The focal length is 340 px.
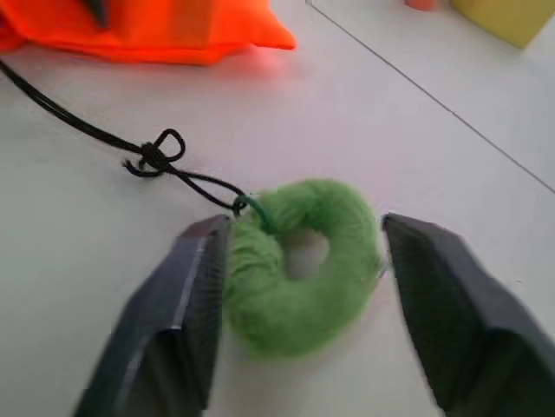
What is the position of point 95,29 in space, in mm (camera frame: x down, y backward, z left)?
(-90, -171, 89)

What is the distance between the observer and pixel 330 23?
0.985 ft

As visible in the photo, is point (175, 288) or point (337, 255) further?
point (337, 255)

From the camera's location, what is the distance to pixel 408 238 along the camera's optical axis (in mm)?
85

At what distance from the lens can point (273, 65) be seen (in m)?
0.235

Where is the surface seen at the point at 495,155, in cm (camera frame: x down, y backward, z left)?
(-3.8, -24.4, -16.0)

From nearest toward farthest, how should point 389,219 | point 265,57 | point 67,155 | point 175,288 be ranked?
point 175,288 < point 389,219 < point 67,155 < point 265,57

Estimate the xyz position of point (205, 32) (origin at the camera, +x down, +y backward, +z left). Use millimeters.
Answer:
(-96, -187, 37)

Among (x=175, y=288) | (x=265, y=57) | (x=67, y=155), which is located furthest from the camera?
(x=265, y=57)

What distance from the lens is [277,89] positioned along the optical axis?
22.1 centimetres

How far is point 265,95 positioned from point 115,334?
181mm

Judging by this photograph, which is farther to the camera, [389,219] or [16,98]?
[16,98]

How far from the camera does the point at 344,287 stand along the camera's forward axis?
113 millimetres

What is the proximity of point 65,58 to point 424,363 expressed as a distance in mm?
219

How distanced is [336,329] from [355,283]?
0.016 meters

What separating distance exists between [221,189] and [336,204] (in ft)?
0.178

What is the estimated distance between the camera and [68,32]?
0.165 meters

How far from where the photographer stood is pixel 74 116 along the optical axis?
0.152m

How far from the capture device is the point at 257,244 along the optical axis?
0.119m

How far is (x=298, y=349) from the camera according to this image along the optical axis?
0.105 meters

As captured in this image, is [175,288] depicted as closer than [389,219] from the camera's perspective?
Yes

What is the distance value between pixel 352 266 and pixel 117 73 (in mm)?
167

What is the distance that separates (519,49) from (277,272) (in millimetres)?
429
